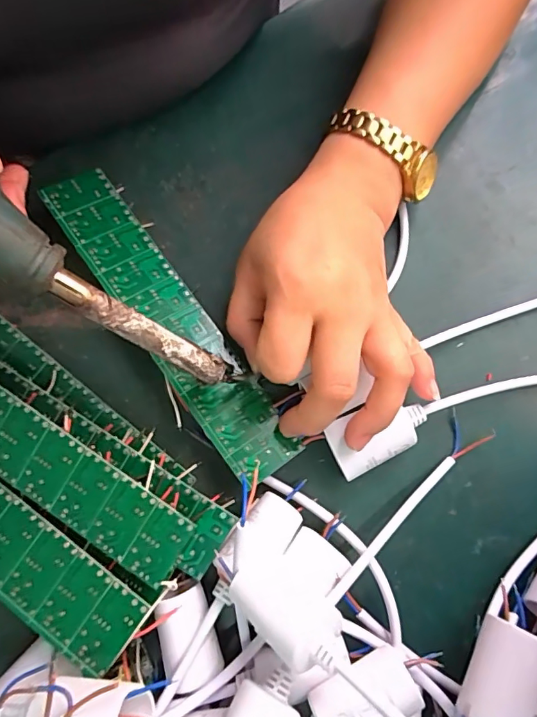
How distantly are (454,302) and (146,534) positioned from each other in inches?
8.36

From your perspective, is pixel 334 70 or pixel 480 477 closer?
pixel 480 477

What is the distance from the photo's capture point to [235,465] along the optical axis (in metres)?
0.246

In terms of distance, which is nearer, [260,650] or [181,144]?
[260,650]

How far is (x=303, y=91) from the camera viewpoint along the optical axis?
326 mm

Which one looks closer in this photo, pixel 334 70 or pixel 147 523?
pixel 147 523

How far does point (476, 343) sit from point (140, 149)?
0.781 ft

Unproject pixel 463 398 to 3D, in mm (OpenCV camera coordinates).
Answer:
(113, 23, 271)

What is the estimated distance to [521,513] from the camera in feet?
0.835

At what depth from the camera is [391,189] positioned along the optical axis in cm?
25.7

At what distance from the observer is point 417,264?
11.38 inches

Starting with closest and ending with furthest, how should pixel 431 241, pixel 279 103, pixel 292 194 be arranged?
pixel 292 194, pixel 431 241, pixel 279 103

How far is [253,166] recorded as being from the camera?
1.019 ft

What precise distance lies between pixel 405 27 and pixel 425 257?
123mm

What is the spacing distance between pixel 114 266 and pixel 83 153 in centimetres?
8.5

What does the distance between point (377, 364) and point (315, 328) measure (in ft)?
0.111

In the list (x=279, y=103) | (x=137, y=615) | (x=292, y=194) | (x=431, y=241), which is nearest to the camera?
(x=137, y=615)

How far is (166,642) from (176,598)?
0.072 ft

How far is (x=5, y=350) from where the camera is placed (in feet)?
0.877

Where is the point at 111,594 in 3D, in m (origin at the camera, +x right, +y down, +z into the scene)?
(-0.069, 0.105, 0.214)

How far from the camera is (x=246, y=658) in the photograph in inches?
8.73

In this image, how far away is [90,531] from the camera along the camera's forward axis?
0.221 m

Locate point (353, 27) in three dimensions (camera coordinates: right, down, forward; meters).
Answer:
(0.057, -0.220, 0.324)
